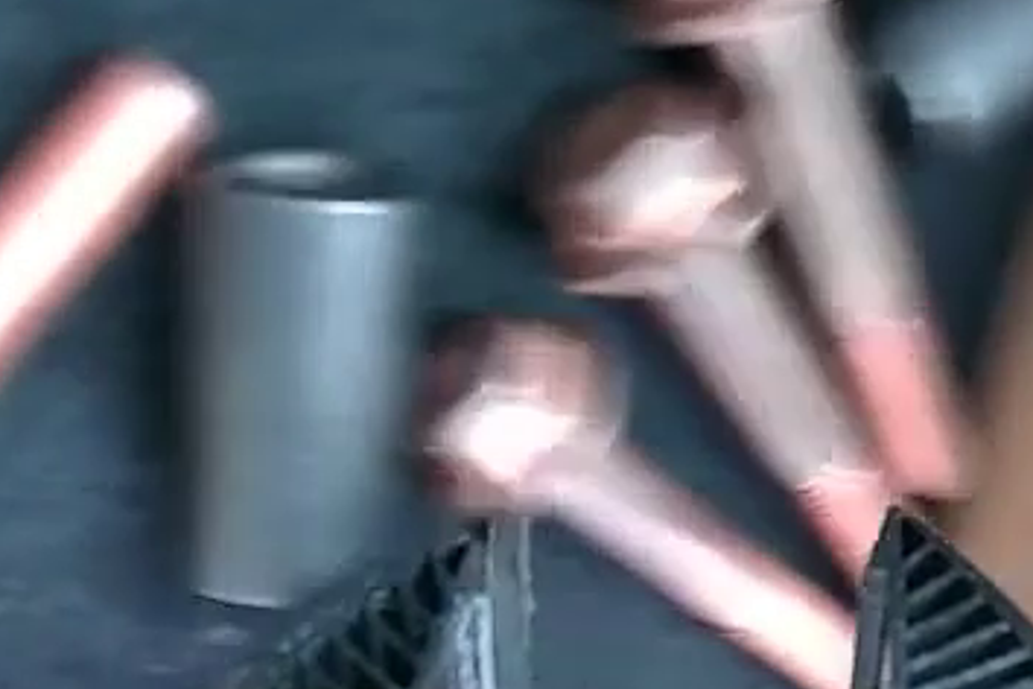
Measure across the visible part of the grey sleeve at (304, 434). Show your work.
Actual size ≈ 5.0 cm
Endpoints: (304, 153), (304, 597)
Size in pixels = 597 - 153 = 444 px
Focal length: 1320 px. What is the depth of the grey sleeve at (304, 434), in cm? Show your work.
Depth = focal length · actual size / size in pixels = 1320 · 5.0 / 444 = 14.9 cm
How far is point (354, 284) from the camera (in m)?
0.139
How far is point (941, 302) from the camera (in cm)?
18.6
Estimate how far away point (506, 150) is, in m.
0.152
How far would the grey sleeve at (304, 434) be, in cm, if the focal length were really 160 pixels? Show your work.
Depth = focal length · actual size / size in pixels = 160 · 5.0 / 444 = 1.8 cm
